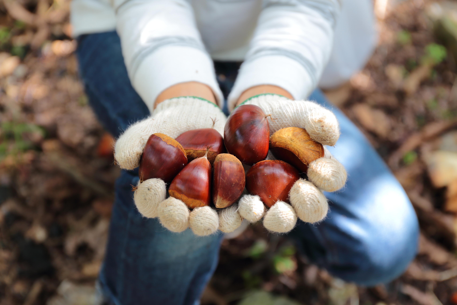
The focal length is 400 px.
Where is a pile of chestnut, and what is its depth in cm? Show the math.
Position in the image: (226, 170)
Edge pixels: (140, 169), (322, 151)
Size in the image = √((322 − 140)² + (169 − 151)²) = 183 px
Actual size ≈ 13.9 cm
Distance = focal length × actual size ÷ size in the image = 400 × 13.9 ÷ 183 = 30.4 cm
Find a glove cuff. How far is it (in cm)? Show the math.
Position in the image: (189, 114)
Edge pixels: (152, 114), (225, 116)
Size in the image = √((225 − 152)² + (116 − 114)²) = 73 px
Actual size ≈ 6.4 cm
Distance = focal length × actual size ÷ size in the image = 400 × 6.4 ÷ 73 = 35.1 cm
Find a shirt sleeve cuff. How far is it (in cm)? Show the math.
Position in the image: (173, 72)
Edge pixels: (131, 77), (213, 67)
Size in the image = √((213 − 131)² + (77 − 67)²) = 83 px
Actual size ≈ 7.8 cm
Distance = focal length × actual size ÷ size in the image = 400 × 7.8 ÷ 83 = 37.6 cm
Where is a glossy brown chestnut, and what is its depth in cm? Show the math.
Position in the image: (193, 183)
Edge pixels: (185, 204), (206, 150)
Size in the image = √((206 − 185)² + (204 − 150)²) = 58 px
Actual size ≈ 4.2 cm
Distance = focal length × actual size ÷ size in the image = 400 × 4.2 ÷ 58 = 29.0 cm
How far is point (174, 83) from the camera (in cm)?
37.1
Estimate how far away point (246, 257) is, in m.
0.52
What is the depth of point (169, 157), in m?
0.30
